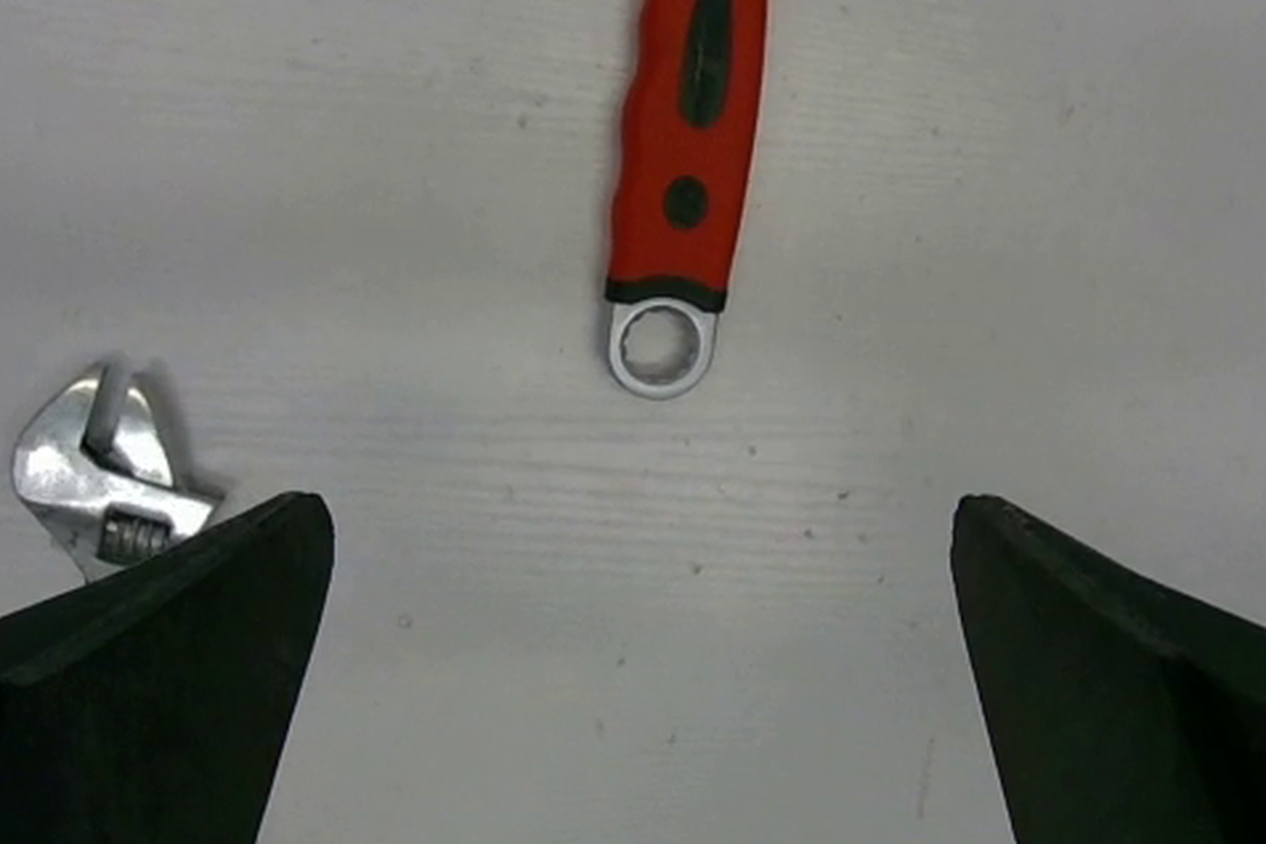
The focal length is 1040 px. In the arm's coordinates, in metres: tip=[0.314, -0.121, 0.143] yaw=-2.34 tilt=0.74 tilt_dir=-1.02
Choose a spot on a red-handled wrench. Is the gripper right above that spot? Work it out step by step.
Red-handled wrench: at (691, 107)
Where the gripper would land: (546, 371)
Offset right in the picture ≈ 0.038 m
Offset up in the picture ≈ 0.070 m
Picture right, in the arm's axes = (cos(yaw), sin(yaw)) = (cos(-2.34), sin(-2.34)) = (-0.696, -0.718)
Picture up, in the arm's axes = (-sin(yaw), cos(yaw)) = (0.718, -0.696)
Move = offset right · picture right + offset up · picture up = 0.038 · (-0.696, -0.718) + 0.070 · (0.718, -0.696) = (0.024, -0.076) m
New position = tip + move = (0.314, -0.121) + (0.024, -0.076) = (0.338, -0.197) m
Distance to move = √(0.024² + (-0.076)²) = 0.080 m
Lined up (within 0.02 m)? 0.080 ≥ 0.02, so no
